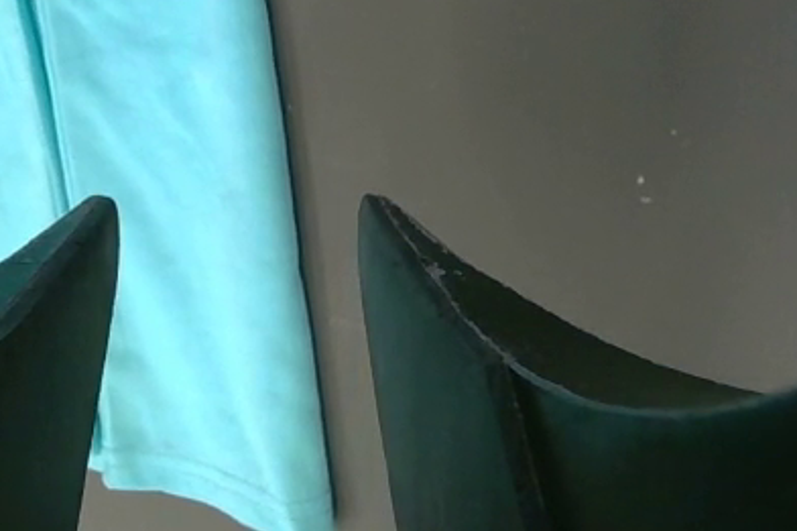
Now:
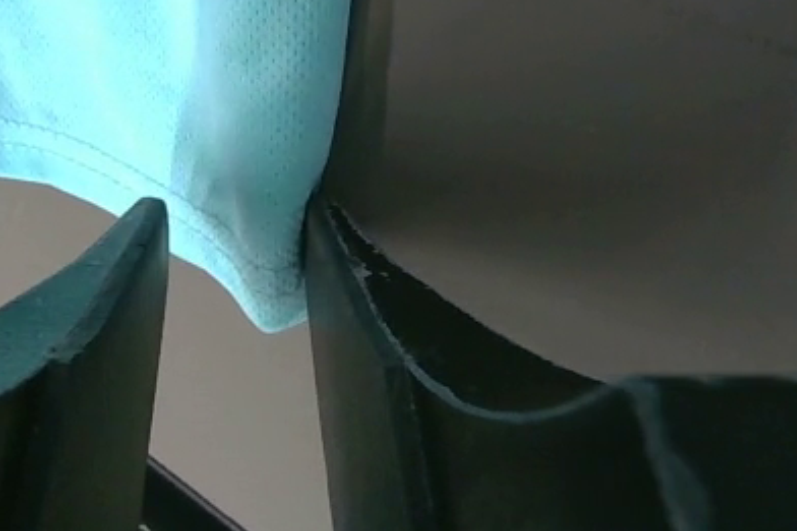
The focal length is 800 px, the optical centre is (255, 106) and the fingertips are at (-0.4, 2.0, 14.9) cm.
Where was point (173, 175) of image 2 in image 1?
[239, 467]
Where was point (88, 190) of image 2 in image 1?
[192, 489]
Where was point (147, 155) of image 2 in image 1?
[224, 459]
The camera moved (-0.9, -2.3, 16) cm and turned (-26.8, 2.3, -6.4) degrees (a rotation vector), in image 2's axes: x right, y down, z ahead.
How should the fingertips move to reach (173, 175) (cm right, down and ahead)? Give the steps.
Match in image 1: (239, 467)
Lens distortion: too large to triangulate
Estimated depth ≈ 15.6 cm
Right of the camera = (x - centre x) × depth / focal length = (173 - 255) × 15.6 / 800 = -1.6 cm
Down from the camera = (y - centre y) × depth / focal length = (175 - 106) × 15.6 / 800 = 1.3 cm
Offset = (right, down, depth) - fingertips = (-1.6, 1.3, 15.6) - (-0.4, 2.0, 14.9) = (-1.2, -0.7, 0.7) cm
Would closing now pinch that exact spot? maybe
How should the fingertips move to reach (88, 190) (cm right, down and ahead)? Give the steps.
Match in image 1: (192, 489)
Lens distortion: too large to triangulate
Estimated depth ≈ 18.2 cm
Right of the camera = (x - centre x) × depth / focal length = (88 - 255) × 18.2 / 800 = -3.8 cm
Down from the camera = (y - centre y) × depth / focal length = (190 - 106) × 18.2 / 800 = 1.9 cm
Offset = (right, down, depth) - fingertips = (-3.8, 1.9, 18.2) - (-0.4, 2.0, 14.9) = (-3.4, -0.1, 3.3) cm
Would closing now pinch that exact spot? no
